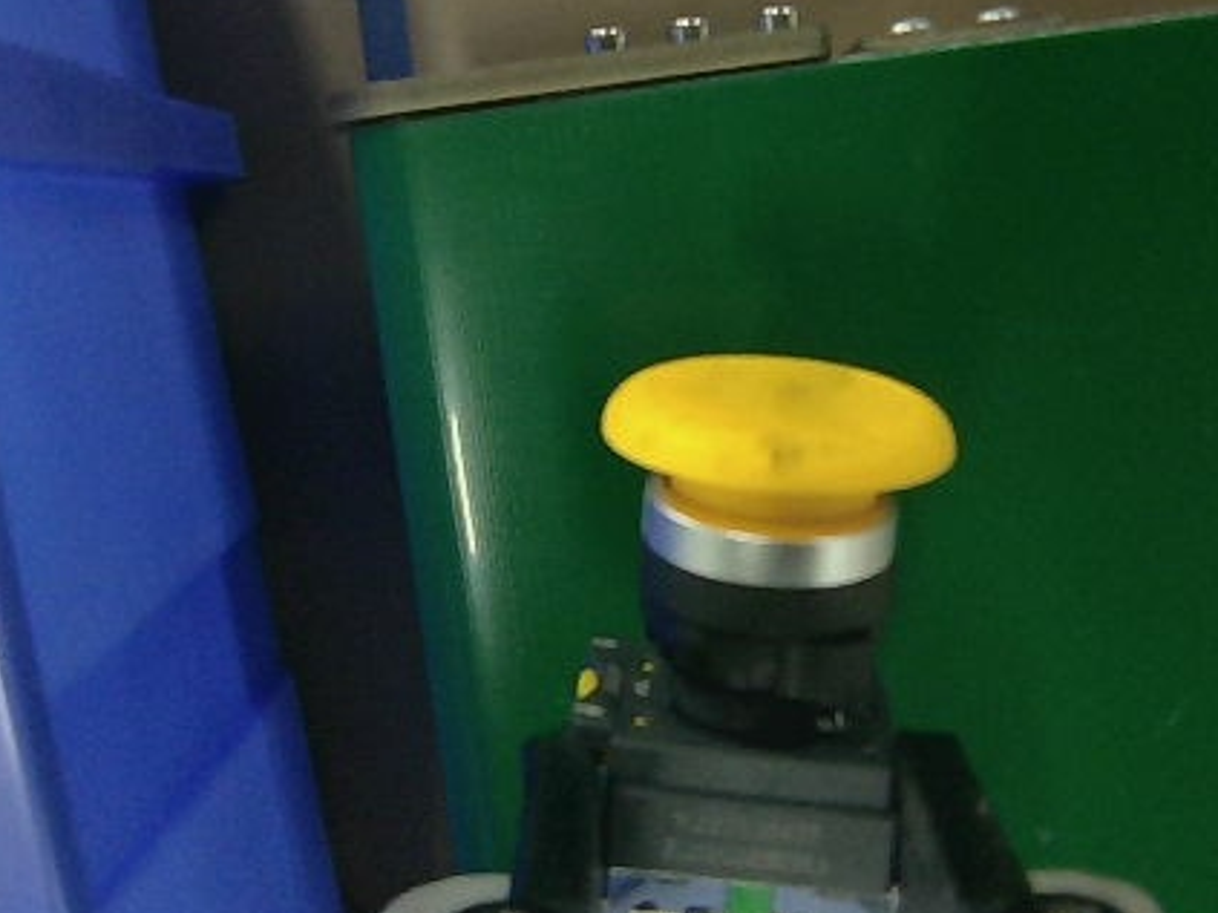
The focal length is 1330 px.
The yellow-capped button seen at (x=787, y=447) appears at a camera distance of 15 cm.
